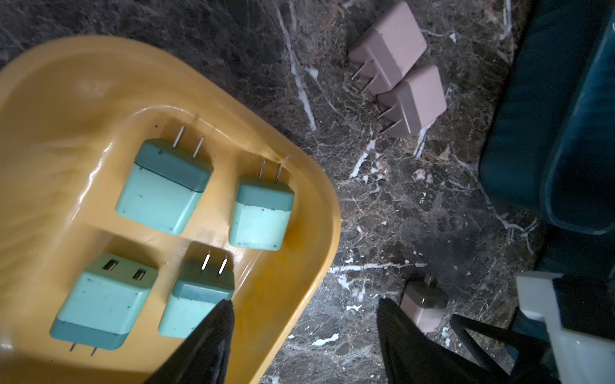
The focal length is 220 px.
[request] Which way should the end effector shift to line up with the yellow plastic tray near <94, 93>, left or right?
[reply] I'd say left.
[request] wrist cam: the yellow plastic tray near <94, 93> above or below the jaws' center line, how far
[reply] It's 7.9 cm up.
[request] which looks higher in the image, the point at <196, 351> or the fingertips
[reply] In the image, the fingertips appear higher than the point at <196, 351>.
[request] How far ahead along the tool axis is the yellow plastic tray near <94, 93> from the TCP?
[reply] 5.5 cm along the approach axis.
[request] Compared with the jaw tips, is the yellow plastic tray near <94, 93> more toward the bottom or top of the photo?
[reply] The yellow plastic tray near <94, 93> is closer to the top edge than the jaw tips.
